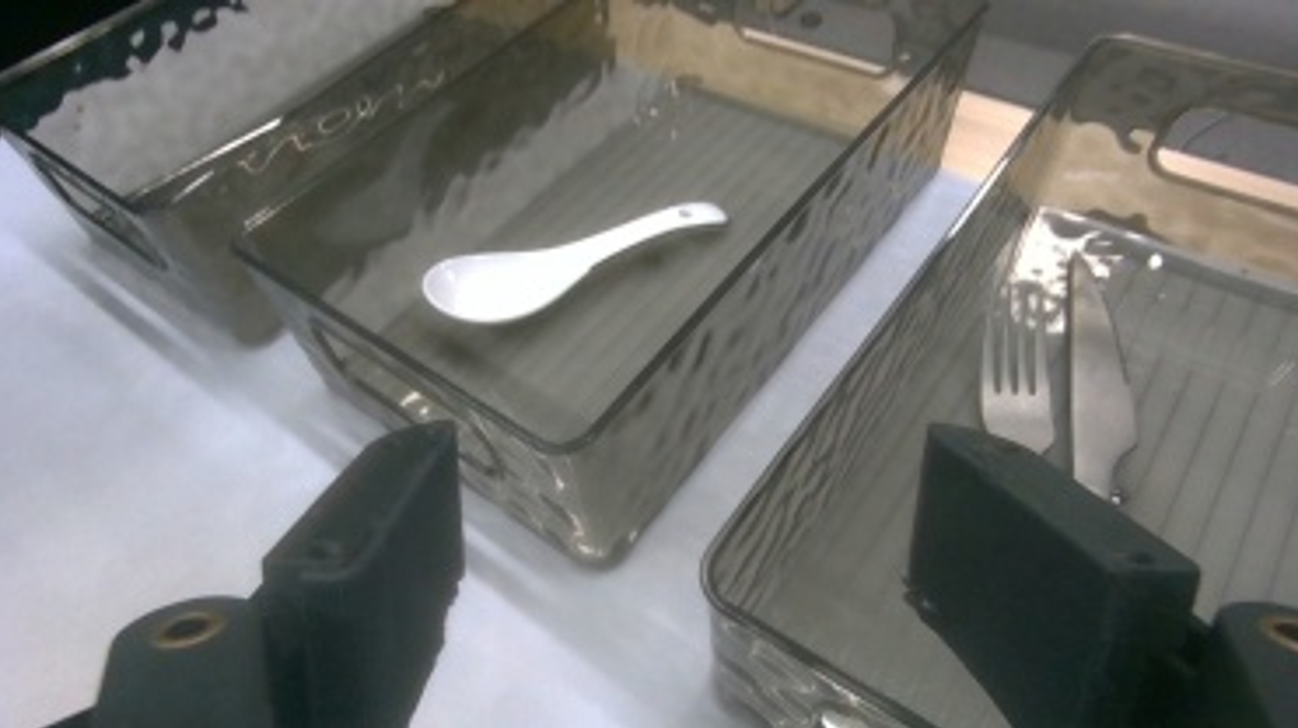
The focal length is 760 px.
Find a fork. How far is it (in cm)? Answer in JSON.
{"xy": [1012, 358], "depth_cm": 28.5}
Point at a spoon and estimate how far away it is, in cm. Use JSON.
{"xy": [498, 288], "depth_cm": 30.5}
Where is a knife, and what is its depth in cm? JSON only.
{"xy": [1107, 432], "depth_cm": 26.1}
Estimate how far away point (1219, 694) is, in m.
0.06
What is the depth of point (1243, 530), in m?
0.24
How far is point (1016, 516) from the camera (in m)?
0.08
